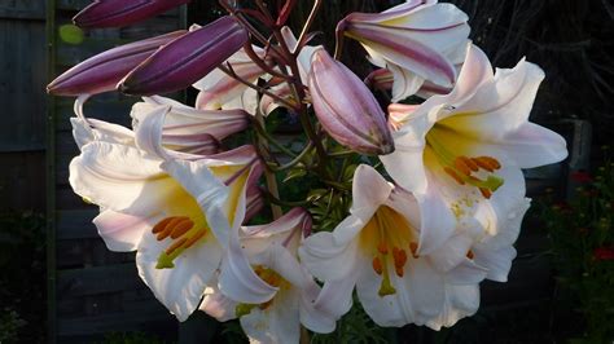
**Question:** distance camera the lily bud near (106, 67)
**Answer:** About 838 mm

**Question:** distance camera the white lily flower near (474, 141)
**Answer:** About 902 mm

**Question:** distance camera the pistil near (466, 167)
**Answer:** About 884 mm

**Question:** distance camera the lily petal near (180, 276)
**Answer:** About 870 mm

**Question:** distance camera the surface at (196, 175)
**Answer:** About 800 mm

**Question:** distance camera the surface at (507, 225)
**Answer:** About 876 mm

